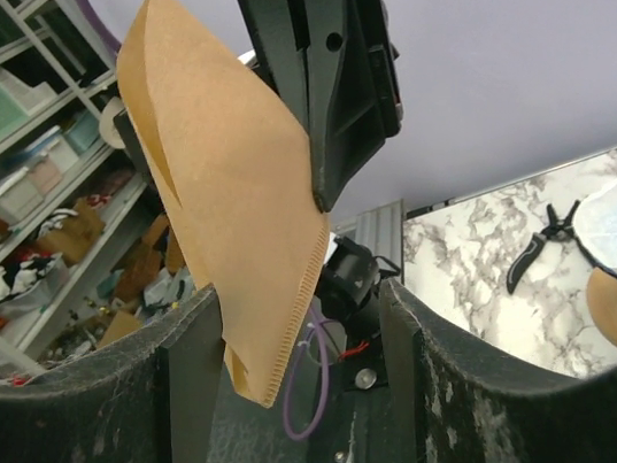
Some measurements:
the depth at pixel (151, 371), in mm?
84 millimetres
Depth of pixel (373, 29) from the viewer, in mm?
235 millimetres
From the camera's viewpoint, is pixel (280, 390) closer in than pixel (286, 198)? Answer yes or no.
no
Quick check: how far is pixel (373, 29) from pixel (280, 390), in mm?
543 millimetres
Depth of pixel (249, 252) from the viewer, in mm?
159 millimetres
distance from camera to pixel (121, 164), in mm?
2832 millimetres
